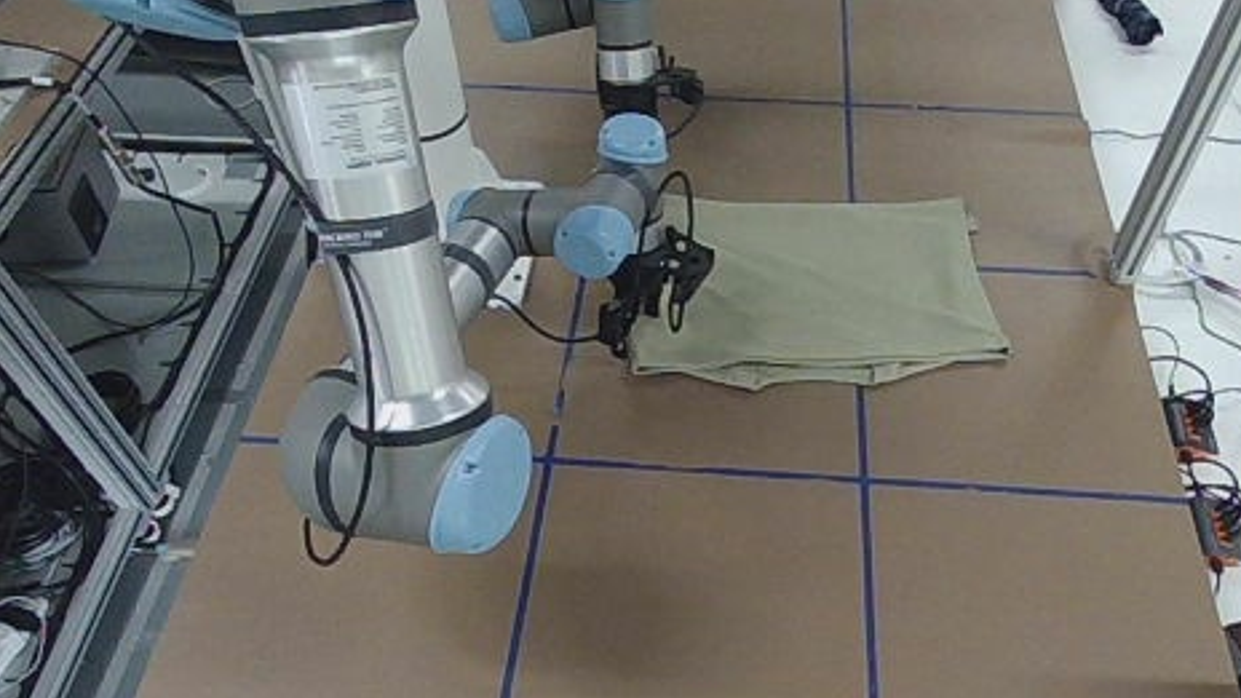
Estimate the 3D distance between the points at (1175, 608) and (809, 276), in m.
0.664
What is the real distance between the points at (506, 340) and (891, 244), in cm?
58.7
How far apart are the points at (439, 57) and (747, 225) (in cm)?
49.8
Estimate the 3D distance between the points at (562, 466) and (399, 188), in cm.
58.4
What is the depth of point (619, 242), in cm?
104.8
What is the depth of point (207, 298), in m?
2.442
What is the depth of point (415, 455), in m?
0.766
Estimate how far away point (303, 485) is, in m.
0.823
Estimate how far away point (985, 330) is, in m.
1.366
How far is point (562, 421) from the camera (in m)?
1.292
